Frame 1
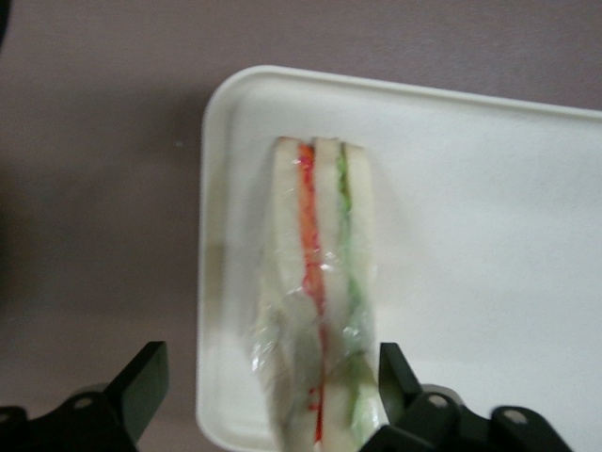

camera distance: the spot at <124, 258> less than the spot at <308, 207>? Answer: nope
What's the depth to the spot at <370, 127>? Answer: roughly 7.8 inches
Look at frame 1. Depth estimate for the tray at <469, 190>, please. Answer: roughly 8.2 inches
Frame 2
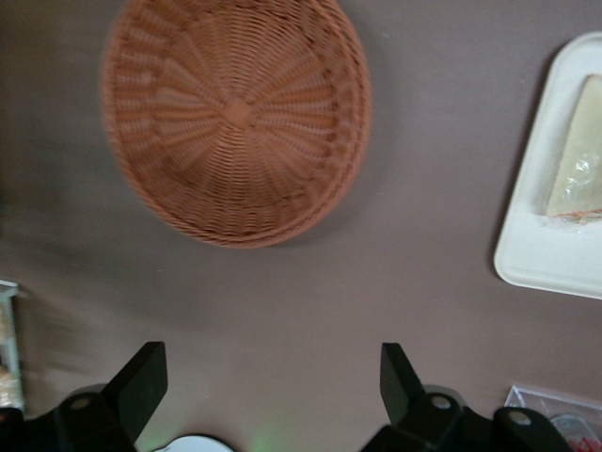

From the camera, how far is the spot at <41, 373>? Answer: roughly 23.9 inches
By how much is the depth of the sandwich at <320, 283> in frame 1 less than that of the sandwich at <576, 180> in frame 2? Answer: 9.0 inches
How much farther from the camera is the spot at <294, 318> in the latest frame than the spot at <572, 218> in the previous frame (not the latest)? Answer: 11.4 inches
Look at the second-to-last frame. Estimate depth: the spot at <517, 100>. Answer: roughly 7.6 inches
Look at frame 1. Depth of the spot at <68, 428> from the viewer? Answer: roughly 3.7 inches
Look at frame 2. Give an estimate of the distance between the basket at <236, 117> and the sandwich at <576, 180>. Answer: roughly 14.9 inches
